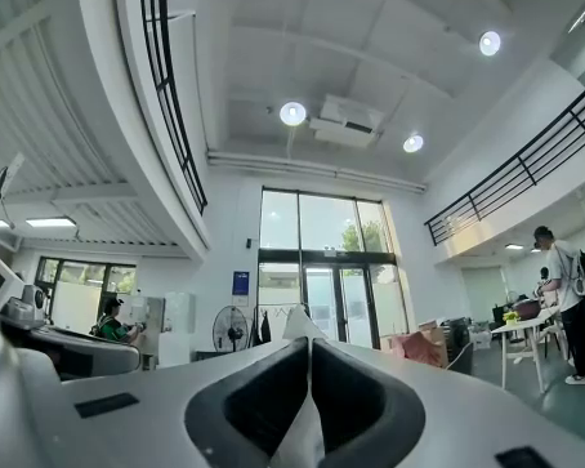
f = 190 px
depth from camera for point column 454, row 329
a) 1.40 m
b) 5.86 m
c) 2.87 m
d) 11.98 m
c) 2.87 m
is point column 186, row 237 nearer to camera compared to point column 232, row 244
a) Yes
b) No
a) Yes
Compute the depth of point column 483, row 330 in camera coordinates.
a) 4.57 m
b) 3.04 m
b) 3.04 m
